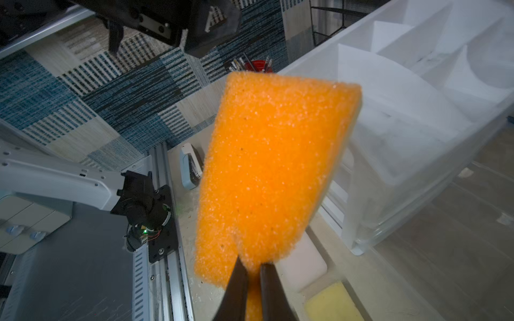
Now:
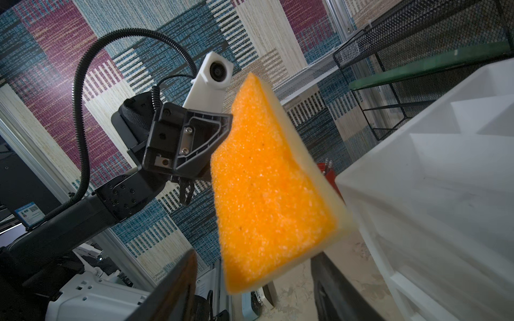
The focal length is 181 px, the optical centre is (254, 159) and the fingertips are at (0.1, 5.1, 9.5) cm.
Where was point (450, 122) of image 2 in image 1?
[368, 40]
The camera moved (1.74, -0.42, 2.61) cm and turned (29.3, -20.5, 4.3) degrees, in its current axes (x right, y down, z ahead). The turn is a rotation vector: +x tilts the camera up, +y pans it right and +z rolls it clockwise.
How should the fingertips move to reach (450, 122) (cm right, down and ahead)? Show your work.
Same point in image 1: (368, 40)
Lens distortion: small, but non-square pixels can throw off triangulation
Estimated depth ≈ 20.7 cm
Right of the camera ≈ 22.6 cm
Down from the camera ≈ -3.9 cm
From the fingertips = (right, down, depth) - fingertips = (22.6, -3.9, 20.7) - (0.1, 5.1, 9.5) = (22.5, -9.0, 11.2) cm
Between the fingers? no
